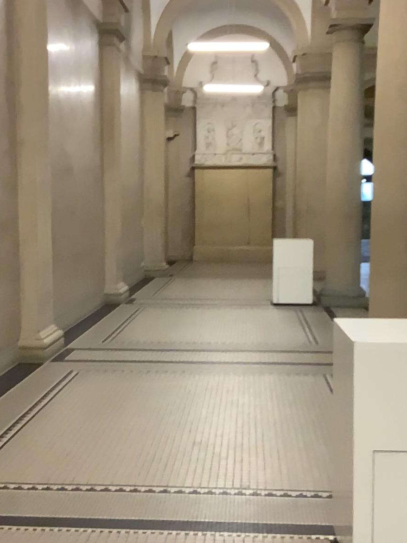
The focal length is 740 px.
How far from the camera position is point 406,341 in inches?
113

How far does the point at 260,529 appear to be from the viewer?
345 cm

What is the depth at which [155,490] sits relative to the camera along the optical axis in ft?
12.8

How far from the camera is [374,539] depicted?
9.47ft

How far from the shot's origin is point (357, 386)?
2.83 m

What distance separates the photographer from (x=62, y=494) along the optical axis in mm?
3874

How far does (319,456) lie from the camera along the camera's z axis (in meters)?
4.40

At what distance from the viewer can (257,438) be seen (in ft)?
15.4
